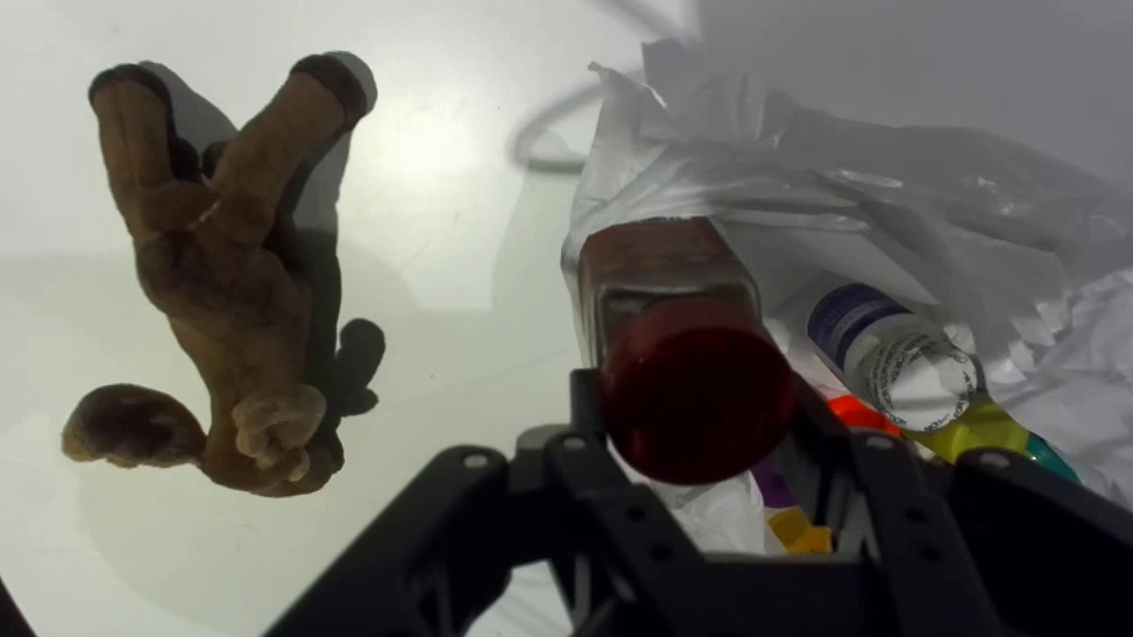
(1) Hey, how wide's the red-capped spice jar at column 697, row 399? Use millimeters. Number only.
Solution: 38
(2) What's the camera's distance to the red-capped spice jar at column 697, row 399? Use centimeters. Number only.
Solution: 14.7
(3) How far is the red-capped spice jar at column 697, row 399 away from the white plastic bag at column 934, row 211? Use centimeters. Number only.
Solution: 23.0
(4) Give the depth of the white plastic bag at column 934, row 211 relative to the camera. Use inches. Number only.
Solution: 12.2
